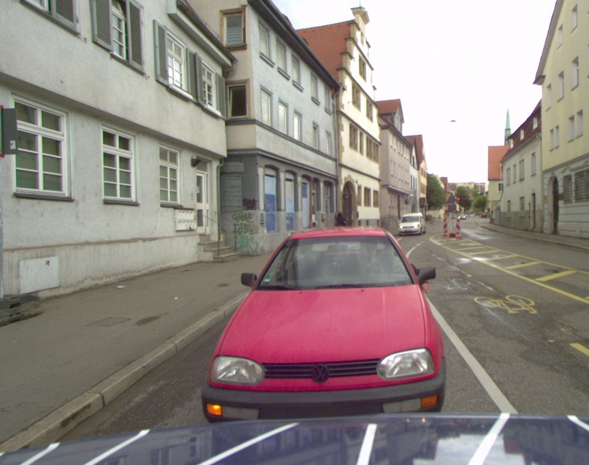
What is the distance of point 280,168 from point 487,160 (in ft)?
171

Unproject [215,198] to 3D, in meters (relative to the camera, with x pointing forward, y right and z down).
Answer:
(14.22, -2.54, -1.19)

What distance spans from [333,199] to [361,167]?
5.91m

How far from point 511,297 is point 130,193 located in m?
8.89

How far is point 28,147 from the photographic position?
7703 millimetres

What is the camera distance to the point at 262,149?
591 inches

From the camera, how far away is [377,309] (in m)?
3.06

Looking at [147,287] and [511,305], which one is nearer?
[511,305]

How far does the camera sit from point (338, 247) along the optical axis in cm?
393

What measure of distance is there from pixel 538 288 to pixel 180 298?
7.36 metres

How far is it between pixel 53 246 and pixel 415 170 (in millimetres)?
49238

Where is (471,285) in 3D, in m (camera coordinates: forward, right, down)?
(8.23, 4.10, 1.23)

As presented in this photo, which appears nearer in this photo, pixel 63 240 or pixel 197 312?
pixel 197 312

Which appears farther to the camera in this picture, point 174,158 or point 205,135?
point 205,135

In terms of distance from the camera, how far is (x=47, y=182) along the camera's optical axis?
7.95 meters

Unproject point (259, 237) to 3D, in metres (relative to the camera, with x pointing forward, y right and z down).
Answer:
(14.87, -1.12, 0.15)

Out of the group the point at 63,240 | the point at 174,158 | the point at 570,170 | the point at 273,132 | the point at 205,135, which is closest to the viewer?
the point at 63,240

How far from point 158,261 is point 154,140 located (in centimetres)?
310

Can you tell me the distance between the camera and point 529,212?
2774 centimetres

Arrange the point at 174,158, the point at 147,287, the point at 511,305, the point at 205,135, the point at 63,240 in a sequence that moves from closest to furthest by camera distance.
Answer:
the point at 511,305
the point at 63,240
the point at 147,287
the point at 174,158
the point at 205,135

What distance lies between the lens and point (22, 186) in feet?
24.6

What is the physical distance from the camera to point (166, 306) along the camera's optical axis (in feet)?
24.6

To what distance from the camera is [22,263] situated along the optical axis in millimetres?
7227
